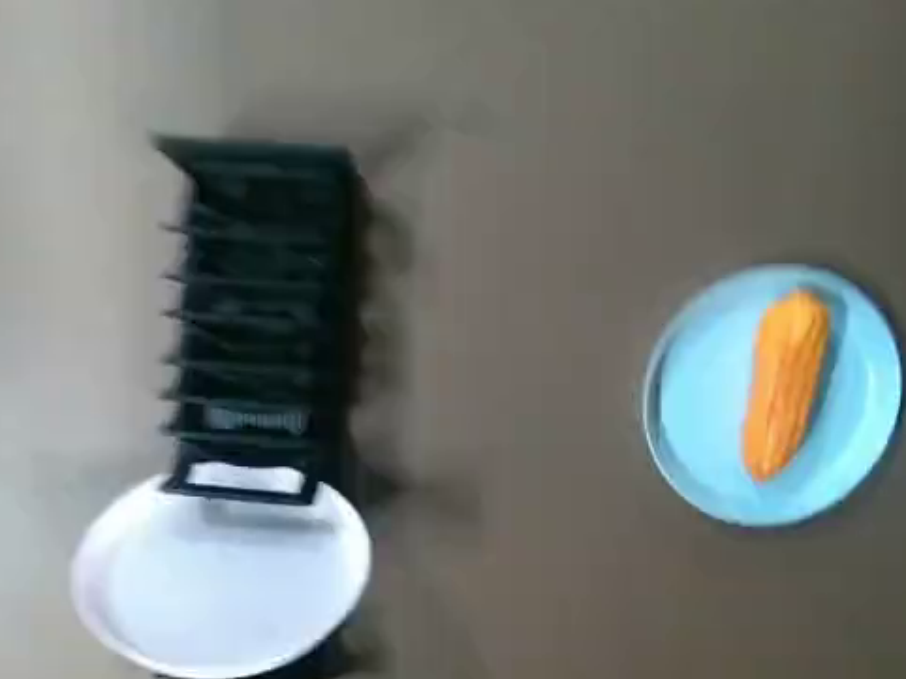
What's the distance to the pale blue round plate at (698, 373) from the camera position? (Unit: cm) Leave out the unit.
53.3
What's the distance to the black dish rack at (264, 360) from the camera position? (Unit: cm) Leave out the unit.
50.5
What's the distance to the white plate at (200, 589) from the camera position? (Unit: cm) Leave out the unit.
47.3
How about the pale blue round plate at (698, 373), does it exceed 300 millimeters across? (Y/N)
N.
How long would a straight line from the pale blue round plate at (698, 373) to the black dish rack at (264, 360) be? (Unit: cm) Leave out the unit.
31.5
